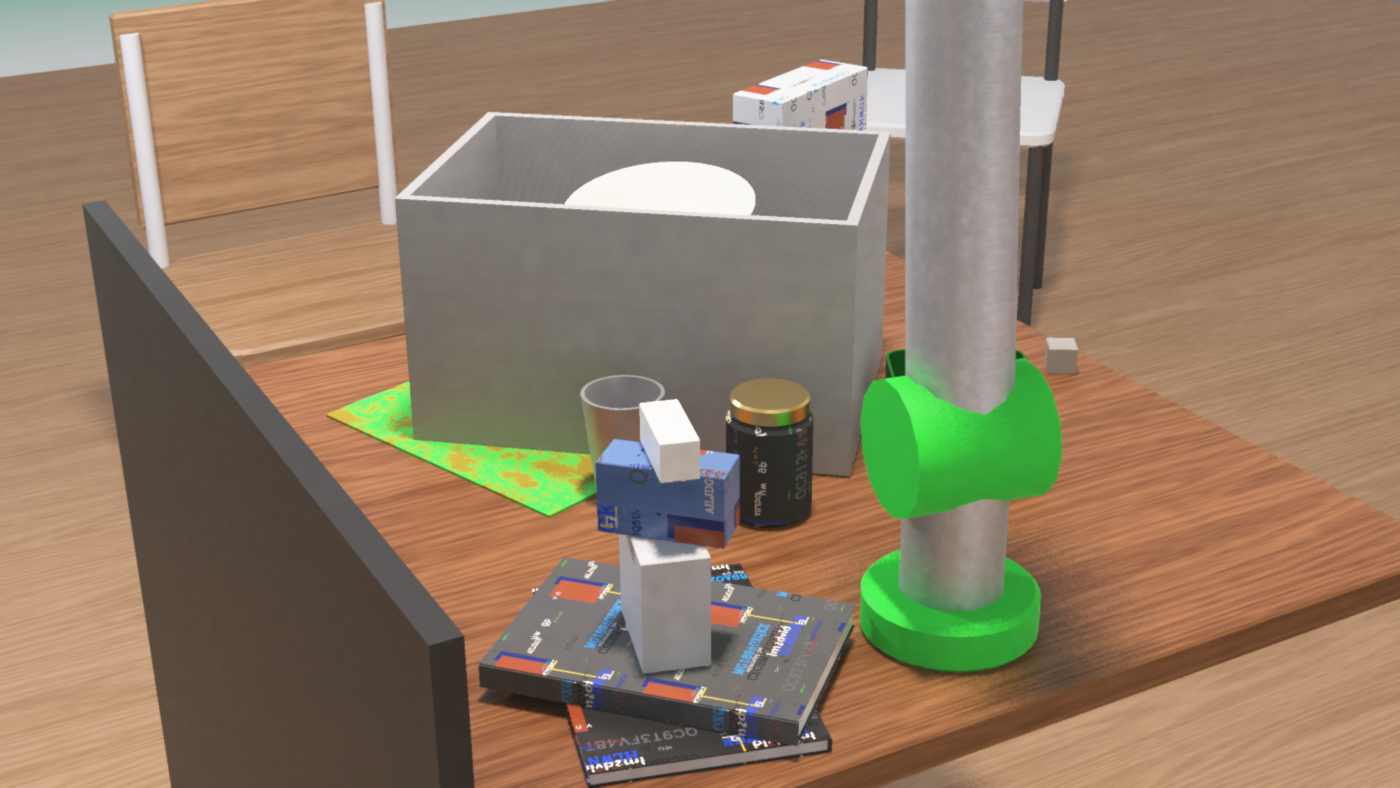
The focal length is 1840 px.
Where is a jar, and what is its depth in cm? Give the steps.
Pixel: (772, 451)
Edge pixels: (770, 379), (770, 527)
Apparent size = 527 - 379 = 148 px
True size: about 11.6 cm
Distance from the camera = focal length * true size / apparent size = 1840 * 11.6 / 148 = 144.2 cm
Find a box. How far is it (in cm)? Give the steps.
Pixel: (666, 602)
Edge pixels: (664, 541), (664, 670)
Apparent size = 670 - 541 = 129 px
True size: about 8.8 cm
Distance from the camera = focal length * true size / apparent size = 1840 * 8.8 / 129 = 125.5 cm
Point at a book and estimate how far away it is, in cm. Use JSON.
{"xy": [729, 695], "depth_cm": 118.9}
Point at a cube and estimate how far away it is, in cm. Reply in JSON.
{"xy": [1061, 356], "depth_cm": 171.4}
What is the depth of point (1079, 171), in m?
4.74
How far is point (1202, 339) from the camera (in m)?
3.73
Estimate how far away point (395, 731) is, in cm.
106.0
